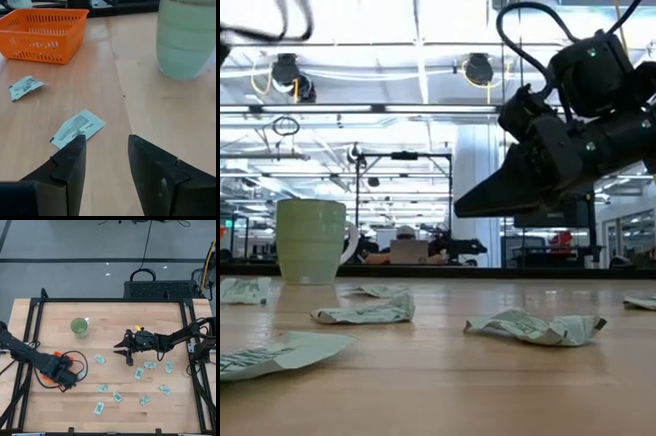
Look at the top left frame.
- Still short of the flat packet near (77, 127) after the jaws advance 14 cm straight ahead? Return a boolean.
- False
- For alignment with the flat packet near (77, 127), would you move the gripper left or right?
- Left
